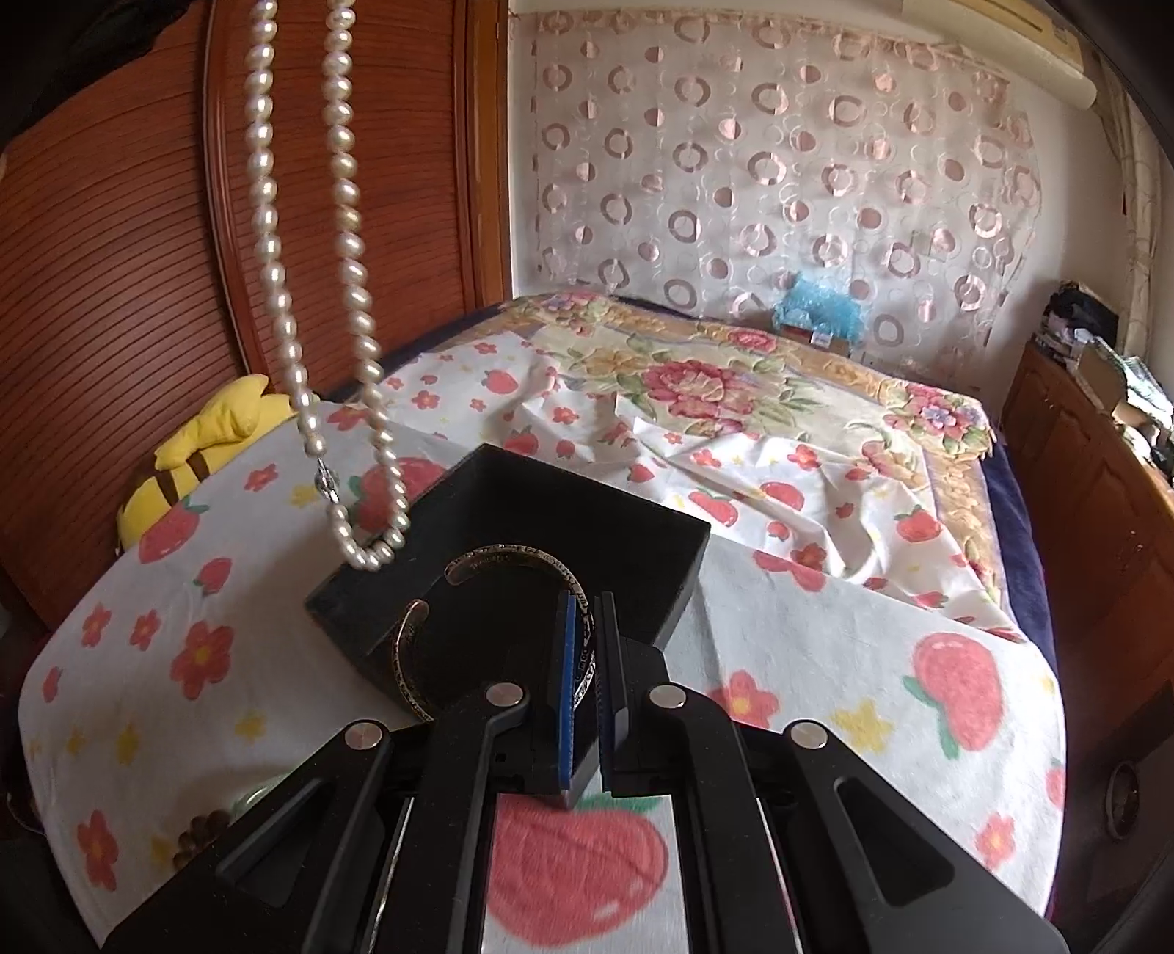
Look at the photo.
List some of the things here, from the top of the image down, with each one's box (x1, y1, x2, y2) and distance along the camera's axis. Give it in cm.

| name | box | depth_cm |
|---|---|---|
| blue plastic bag | [772, 274, 864, 345] | 160.3 |
| black box | [306, 445, 710, 800] | 21.3 |

